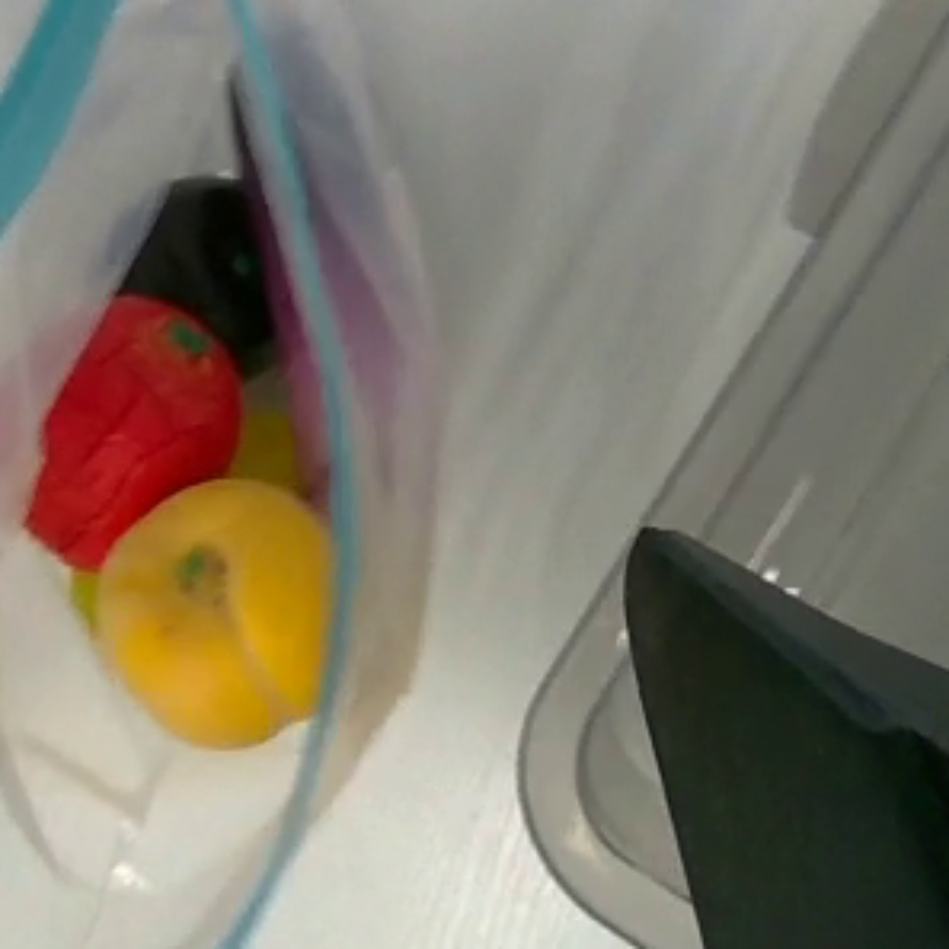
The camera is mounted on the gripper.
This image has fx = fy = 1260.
With the gripper camera view in mind, would the yellow fruit at (209, 611) be wider than 4 centimeters?
(a) Yes (b) No
=> (a) Yes
Image-space vertical direction of the yellow fruit at (209, 611) relative to the red fruit at (126, 423): up or down?
(a) down (b) up
=> (a) down
To get the yellow fruit at (209, 611) to the horizontal middle of the wrist-camera image, which way does it need to be moved sideways?
(a) left (b) right
=> (b) right
